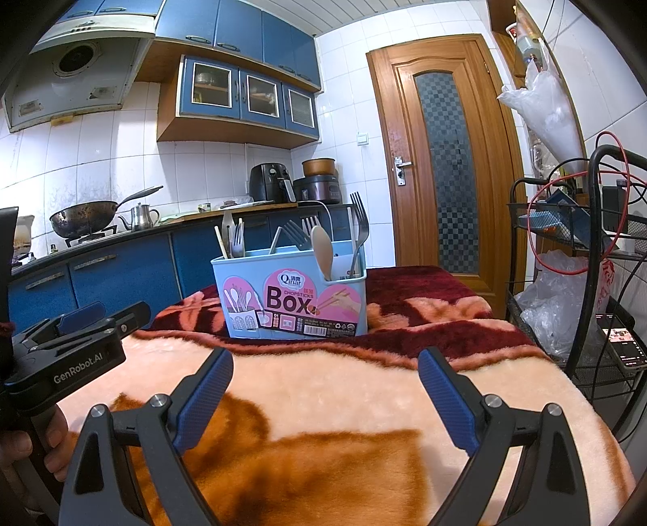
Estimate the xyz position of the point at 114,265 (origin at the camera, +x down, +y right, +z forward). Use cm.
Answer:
(-4.7, -64.2, 55.7)

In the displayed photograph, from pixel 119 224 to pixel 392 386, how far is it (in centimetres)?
130.0

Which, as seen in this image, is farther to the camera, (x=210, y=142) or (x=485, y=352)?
(x=210, y=142)

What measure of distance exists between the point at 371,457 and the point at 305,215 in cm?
125.4

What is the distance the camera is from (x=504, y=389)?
147 mm

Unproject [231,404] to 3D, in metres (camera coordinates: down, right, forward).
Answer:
(0.105, -0.080, 0.184)

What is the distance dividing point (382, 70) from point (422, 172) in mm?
769

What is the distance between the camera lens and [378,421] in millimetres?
153

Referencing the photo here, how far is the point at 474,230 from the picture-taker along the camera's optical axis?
1.232 meters

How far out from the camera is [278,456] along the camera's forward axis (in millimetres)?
130

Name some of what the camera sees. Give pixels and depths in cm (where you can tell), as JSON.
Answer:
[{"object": "black wire rack", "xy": [578, 258]}, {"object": "tall dark fork", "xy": [362, 226], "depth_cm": 29.4}, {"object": "pale wooden spoon", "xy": [322, 250], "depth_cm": 24.8}]

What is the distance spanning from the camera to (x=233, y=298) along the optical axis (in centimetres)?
29.8

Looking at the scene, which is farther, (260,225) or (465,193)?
(465,193)

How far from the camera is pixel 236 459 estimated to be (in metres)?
0.126

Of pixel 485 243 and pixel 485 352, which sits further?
pixel 485 243

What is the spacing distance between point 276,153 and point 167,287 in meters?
1.411

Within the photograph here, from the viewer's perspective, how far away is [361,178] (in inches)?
62.13

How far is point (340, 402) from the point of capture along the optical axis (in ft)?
0.586
